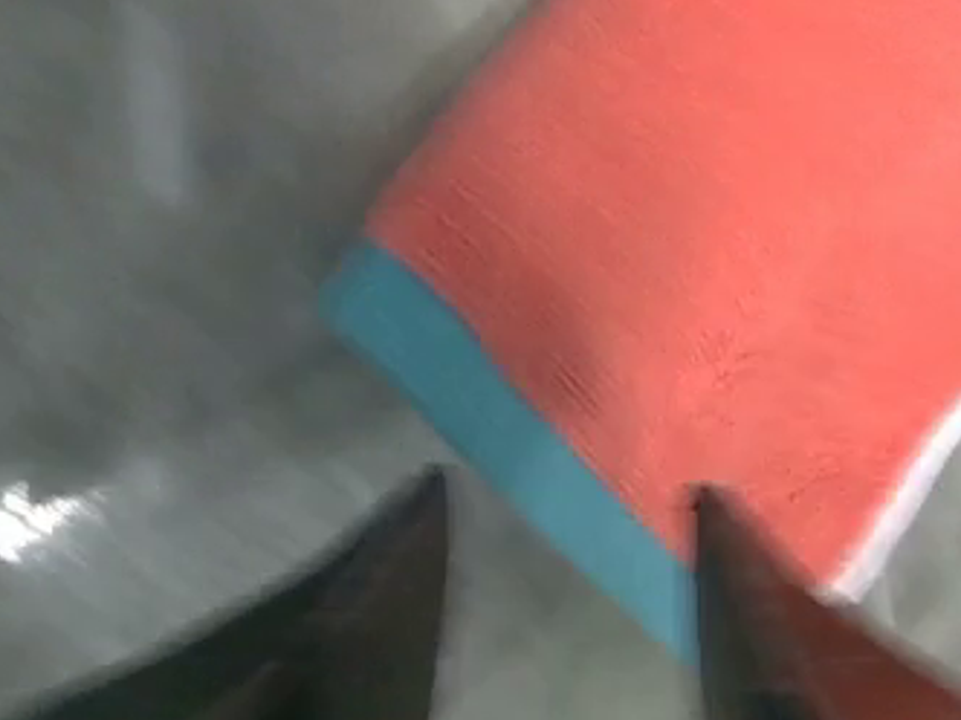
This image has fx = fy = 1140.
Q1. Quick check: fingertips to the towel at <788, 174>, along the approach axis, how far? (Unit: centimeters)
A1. 7.2 centimeters

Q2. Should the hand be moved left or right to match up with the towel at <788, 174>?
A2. right

